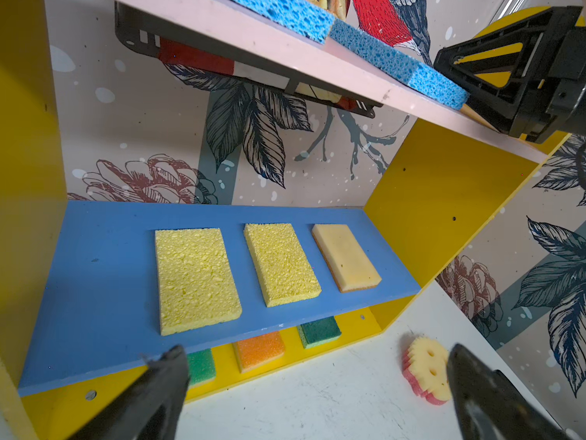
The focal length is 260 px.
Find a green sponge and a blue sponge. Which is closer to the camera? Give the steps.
Green sponge: at (318, 332), depth ≈ 45.3 cm
Blue sponge: at (412, 72), depth ≈ 17.9 cm
Comparison: 17.9 < 45.3
Closer to the camera: blue sponge
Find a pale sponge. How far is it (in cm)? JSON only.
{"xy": [199, 300], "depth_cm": 27.5}
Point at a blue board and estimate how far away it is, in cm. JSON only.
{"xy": [98, 317], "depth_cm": 24.1}
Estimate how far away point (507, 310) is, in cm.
68.7
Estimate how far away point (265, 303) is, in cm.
31.7
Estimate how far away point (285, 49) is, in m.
0.120
